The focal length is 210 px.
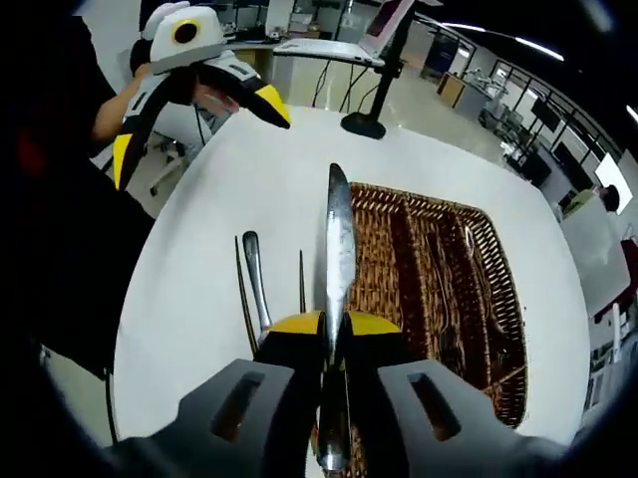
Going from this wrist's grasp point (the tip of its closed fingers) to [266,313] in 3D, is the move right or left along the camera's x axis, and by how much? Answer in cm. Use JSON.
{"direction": "left", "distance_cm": 7.3}

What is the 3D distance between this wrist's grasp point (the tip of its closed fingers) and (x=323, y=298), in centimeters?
9.0

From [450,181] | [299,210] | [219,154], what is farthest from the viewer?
[450,181]

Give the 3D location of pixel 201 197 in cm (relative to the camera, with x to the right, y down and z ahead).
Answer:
(-17.8, -3.7, 25.7)

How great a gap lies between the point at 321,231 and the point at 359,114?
334mm

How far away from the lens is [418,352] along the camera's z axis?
16.4cm

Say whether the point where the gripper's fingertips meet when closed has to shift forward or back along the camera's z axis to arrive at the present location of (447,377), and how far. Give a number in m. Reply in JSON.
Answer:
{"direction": "back", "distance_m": 0.079}

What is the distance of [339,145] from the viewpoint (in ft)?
1.300

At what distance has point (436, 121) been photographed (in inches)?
101.94

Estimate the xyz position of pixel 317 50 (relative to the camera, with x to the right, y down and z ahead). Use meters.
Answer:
(-0.028, -0.426, 0.388)

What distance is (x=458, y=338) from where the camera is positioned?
0.194 m

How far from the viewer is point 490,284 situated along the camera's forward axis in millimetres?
239

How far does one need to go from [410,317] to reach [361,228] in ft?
0.414

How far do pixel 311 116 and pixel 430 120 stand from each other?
2846mm

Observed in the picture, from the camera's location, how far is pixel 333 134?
1.373 ft

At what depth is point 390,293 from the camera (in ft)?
0.735

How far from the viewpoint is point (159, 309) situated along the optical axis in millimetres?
158

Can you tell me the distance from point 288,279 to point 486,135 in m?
4.601

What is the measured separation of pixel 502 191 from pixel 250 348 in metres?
0.711

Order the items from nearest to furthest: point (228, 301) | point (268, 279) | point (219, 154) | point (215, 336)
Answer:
point (215, 336), point (228, 301), point (268, 279), point (219, 154)

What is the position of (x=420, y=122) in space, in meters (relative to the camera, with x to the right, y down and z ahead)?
(1.200, -1.335, 2.381)

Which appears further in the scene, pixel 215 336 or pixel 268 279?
pixel 268 279

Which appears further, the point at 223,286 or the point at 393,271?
the point at 393,271

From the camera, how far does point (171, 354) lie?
0.444 ft

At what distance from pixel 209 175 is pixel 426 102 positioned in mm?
4089

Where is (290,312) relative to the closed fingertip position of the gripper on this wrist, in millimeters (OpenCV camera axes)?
(-50, 34, 70)

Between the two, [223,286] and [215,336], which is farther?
[223,286]
